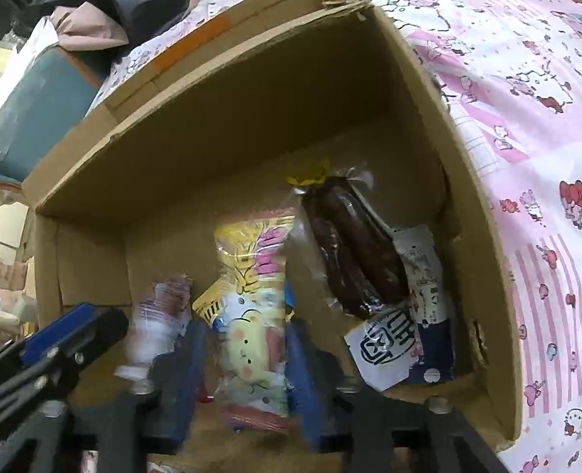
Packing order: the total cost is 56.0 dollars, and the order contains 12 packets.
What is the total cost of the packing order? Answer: 56.0 dollars
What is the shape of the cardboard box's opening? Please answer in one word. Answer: Rectangular
which is deeper the spot at [495, 160] or the spot at [285, 15] Answer: spot at [285, 15]
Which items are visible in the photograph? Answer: A black gripper, an open cardboard box, several small packets and a white patterned fabric with pink and red details are visible.
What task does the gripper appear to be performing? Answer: The gripper appears to be reaching into an open box to pick up or place a packet.
For the log: distance between the spot at [382, 373] and the white-and-navy sachet seen at [401, 343] in m? Digits only. Answer: 0.021
Need to know if the white-and-navy sachet seen at [401, 343] is further from the camera than the yellow-and-pink cartoon snack bag seen at [256, 313]. Answer: Yes
